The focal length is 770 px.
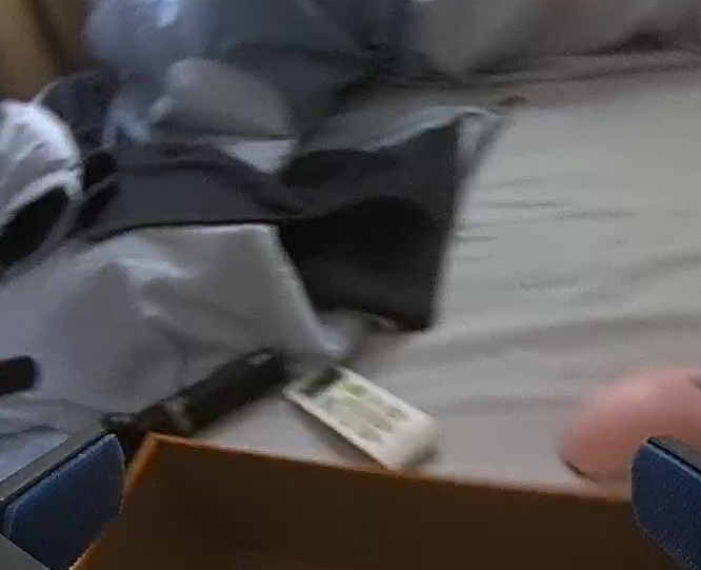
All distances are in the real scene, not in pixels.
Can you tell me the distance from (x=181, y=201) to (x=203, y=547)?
324 millimetres

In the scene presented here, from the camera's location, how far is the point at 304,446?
541 mm

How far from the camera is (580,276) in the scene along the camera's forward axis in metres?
0.592

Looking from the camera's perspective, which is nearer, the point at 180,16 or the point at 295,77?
the point at 295,77

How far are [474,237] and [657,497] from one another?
1.850 ft

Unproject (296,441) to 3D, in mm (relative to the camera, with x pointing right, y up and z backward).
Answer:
(-38, -110, -549)

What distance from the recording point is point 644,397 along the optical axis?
1.468ft

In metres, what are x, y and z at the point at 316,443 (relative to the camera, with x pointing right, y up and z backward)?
(-0.024, -0.109, -0.540)

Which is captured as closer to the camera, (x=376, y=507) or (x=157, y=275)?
(x=376, y=507)

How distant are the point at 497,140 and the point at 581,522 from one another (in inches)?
21.63

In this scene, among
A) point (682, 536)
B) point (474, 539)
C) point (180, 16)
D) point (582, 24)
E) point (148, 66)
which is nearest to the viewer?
point (682, 536)

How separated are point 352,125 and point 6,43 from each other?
35.03 inches

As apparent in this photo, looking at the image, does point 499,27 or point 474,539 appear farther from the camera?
point 499,27

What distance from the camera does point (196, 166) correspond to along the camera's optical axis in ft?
2.369

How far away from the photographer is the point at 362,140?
87.3 cm

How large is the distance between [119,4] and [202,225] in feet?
2.889

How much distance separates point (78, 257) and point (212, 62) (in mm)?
322

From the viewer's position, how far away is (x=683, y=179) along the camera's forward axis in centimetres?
64.9

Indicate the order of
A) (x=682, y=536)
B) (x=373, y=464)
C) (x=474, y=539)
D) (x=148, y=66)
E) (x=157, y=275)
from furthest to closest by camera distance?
1. (x=148, y=66)
2. (x=157, y=275)
3. (x=373, y=464)
4. (x=474, y=539)
5. (x=682, y=536)

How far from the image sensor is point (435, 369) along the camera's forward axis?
0.563m

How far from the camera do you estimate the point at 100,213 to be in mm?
673

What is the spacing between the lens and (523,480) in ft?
1.522

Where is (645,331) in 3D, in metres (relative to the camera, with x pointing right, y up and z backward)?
(0.205, -0.033, -0.526)
